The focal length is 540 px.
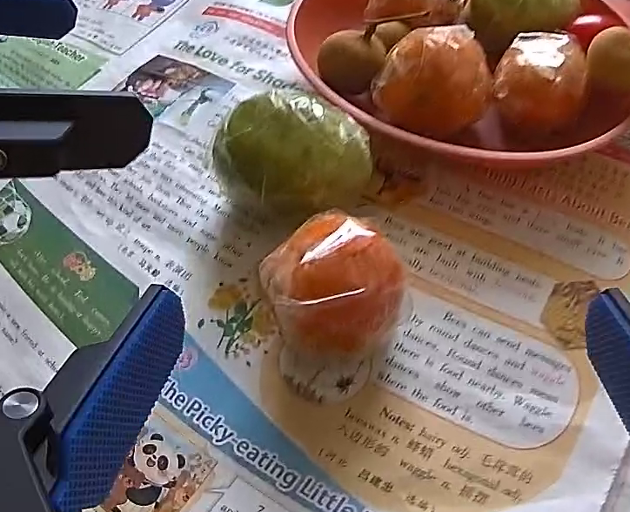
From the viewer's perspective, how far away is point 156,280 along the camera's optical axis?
18.5 cm

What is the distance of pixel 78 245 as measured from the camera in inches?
7.81

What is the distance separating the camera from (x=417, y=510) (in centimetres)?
13.4

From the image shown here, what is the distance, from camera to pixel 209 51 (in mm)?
246

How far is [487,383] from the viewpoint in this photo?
0.149 m

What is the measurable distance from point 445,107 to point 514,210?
0.044 meters

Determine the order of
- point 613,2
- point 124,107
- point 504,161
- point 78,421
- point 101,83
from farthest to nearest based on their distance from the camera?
1. point 101,83
2. point 613,2
3. point 504,161
4. point 124,107
5. point 78,421

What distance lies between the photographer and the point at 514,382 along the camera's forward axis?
0.147 meters

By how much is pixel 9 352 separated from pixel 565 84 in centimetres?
22.5

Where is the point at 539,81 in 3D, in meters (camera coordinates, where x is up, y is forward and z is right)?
(0.059, 0.166, 0.078)

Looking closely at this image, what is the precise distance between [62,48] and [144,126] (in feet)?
0.700

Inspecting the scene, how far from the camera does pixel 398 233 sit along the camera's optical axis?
0.589 feet

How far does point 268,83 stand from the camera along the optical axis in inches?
9.01

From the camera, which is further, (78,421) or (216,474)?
(216,474)

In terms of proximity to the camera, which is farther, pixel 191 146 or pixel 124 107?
pixel 191 146

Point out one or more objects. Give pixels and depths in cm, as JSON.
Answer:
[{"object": "orange plate", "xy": [320, 73], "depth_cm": 19.8}, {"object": "newspaper", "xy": [476, 411], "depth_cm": 14.5}, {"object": "wrapped green fruit", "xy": [294, 150], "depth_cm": 16.2}]

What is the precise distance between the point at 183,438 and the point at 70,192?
0.119 meters

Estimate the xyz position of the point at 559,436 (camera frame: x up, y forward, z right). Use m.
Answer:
(-0.055, 0.136, 0.067)
